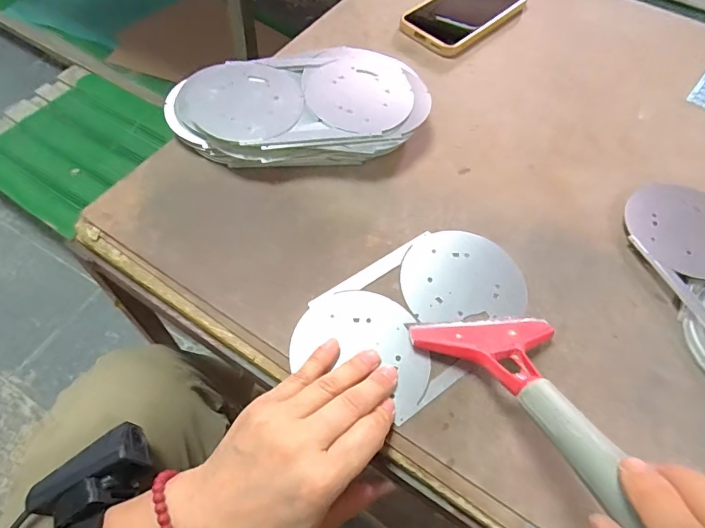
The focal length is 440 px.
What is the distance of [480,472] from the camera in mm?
274

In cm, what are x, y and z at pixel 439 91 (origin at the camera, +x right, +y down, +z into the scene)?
(8.7, -17.4, 44.6)

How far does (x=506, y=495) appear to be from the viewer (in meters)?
0.270

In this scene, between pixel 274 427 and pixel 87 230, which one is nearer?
pixel 274 427

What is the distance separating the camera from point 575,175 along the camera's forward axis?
40.8 cm

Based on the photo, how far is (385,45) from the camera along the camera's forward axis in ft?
1.554

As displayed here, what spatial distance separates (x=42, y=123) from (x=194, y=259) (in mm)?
1286

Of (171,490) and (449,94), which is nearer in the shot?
(171,490)

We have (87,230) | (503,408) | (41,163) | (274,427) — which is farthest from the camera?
(41,163)

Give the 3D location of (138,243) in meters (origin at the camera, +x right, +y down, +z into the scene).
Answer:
(-0.166, -0.016, 0.329)

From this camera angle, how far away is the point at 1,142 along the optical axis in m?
1.221

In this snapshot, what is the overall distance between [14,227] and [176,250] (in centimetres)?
133.3

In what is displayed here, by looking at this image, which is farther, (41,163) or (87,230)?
(41,163)

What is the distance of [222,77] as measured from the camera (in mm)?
384

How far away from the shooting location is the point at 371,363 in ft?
0.959

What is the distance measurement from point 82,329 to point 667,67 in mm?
1266

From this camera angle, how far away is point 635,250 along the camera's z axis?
367mm

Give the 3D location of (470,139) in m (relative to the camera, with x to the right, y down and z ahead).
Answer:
(0.111, -0.118, 0.419)

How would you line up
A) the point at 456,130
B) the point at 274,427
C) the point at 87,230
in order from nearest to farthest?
the point at 274,427 → the point at 87,230 → the point at 456,130

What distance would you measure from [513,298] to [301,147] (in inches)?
8.14

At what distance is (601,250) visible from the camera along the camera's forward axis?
0.365 meters

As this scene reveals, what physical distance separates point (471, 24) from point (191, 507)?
52.9cm

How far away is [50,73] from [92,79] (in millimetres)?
394
